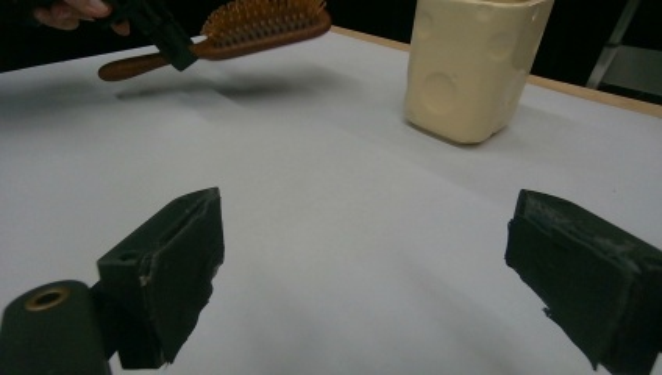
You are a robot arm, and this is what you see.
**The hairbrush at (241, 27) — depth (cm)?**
32.2 cm

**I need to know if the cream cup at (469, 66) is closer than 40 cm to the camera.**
Yes

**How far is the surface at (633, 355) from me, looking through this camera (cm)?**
6.2 cm

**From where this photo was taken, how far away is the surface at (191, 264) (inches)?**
2.9 in

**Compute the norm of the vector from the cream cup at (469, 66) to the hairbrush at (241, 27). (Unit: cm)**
21.1 cm

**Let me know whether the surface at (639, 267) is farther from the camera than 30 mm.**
Yes

